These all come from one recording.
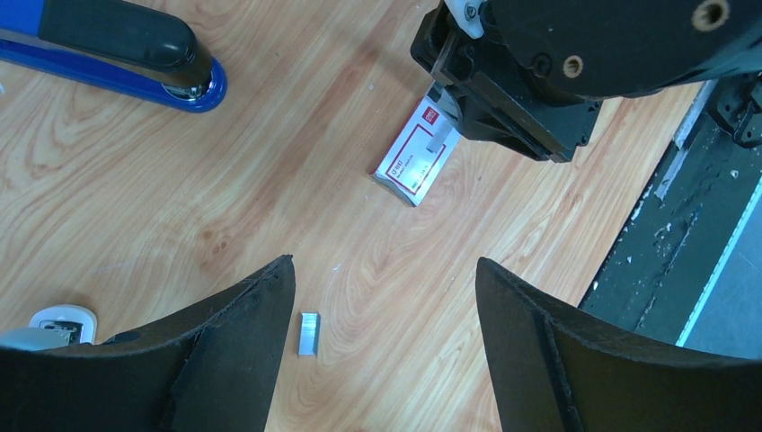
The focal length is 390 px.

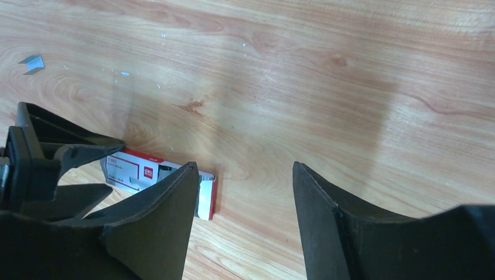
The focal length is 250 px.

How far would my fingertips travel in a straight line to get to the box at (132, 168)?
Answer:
around 0.122 m
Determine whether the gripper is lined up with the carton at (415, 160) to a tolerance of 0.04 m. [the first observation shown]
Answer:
no
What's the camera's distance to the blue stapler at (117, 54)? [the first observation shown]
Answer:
around 0.172 m
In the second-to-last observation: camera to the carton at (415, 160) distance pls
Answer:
around 0.269 m
